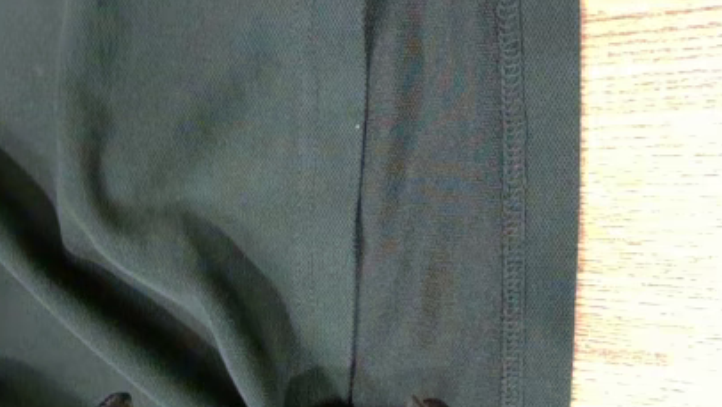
(1) Distance between the point at (x=479, y=89) and the point at (x=571, y=217) please
Give it in centimeters. Round it.
Solution: 4
(2) Distance between the point at (x=244, y=102) and the point at (x=470, y=303) please
Give it in centimeters. Round it.
Solution: 9
(3) Distance between the point at (x=95, y=226) and the point at (x=662, y=304) please
Give it in centimeters. Round it.
Solution: 17
(4) Which object has the greater depth, the point at (x=95, y=226) or the point at (x=479, y=89)?
Solution: point at (x=95, y=226)
